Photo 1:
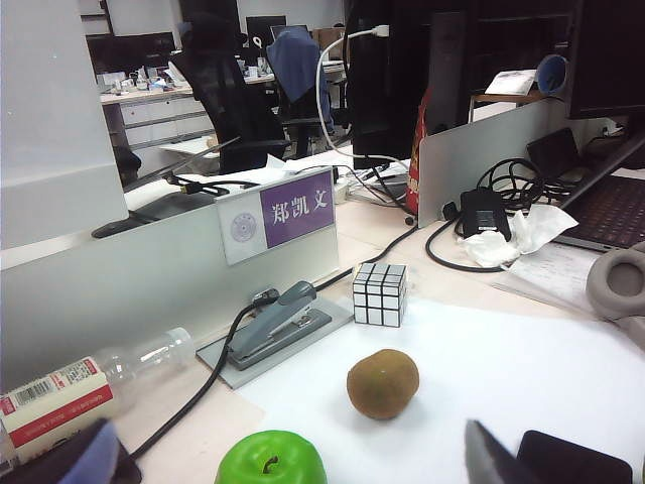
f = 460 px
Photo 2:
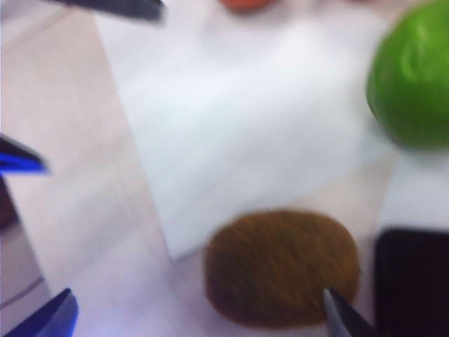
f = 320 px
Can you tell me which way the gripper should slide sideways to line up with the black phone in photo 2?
right
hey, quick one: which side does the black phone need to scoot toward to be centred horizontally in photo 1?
left
